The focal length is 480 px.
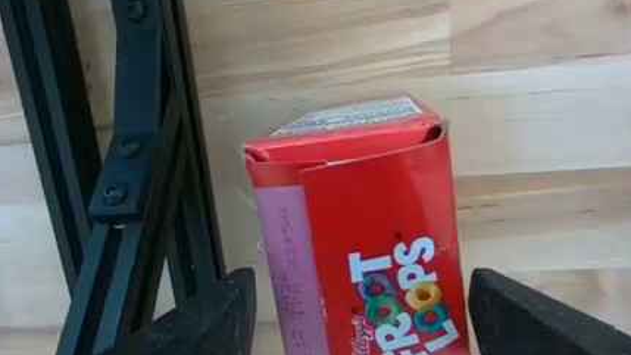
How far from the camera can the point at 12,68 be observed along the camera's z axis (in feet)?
0.682

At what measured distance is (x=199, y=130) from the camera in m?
0.219

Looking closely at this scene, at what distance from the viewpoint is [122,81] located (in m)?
0.189

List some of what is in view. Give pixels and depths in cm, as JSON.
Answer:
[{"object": "red cereal box", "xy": [369, 289], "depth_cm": 9.8}]

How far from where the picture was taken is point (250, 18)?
0.686ft

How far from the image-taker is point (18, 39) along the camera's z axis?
203 mm

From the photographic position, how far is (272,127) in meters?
0.220

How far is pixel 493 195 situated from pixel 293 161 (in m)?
0.143

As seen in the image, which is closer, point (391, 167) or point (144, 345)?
point (144, 345)

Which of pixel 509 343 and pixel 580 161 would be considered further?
pixel 580 161

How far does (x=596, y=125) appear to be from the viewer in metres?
0.199

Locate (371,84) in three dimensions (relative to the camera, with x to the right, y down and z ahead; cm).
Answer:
(2.4, -4.0, 20.9)

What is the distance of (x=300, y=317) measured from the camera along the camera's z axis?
0.337 feet

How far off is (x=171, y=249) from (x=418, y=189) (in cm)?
15.6

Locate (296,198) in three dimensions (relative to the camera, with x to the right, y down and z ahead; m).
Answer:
(-0.004, 0.004, 0.098)

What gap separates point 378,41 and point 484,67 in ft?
0.149

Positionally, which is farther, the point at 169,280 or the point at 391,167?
the point at 169,280
